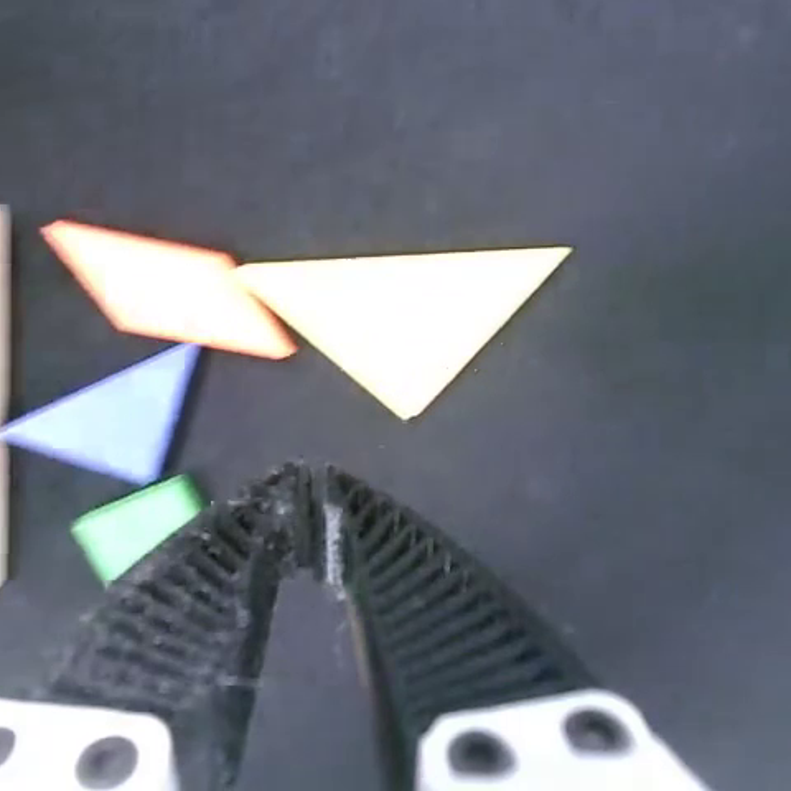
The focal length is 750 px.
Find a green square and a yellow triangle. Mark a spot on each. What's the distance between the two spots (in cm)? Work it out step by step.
Green square: pixel (135, 524), depth: about 23.7 cm
Yellow triangle: pixel (402, 313), depth: about 23.3 cm
Offset across the image: about 10.7 cm
Depth offset = 23.7 - 23.3 = 0.4 cm
Distance = sqrt(offset across the image^2 + depth offset^2) = sqrt(10.7^2 + 0.4^2) = 10.7 cm
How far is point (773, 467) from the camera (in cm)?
26.1
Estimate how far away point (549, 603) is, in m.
0.27
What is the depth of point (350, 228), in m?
0.23
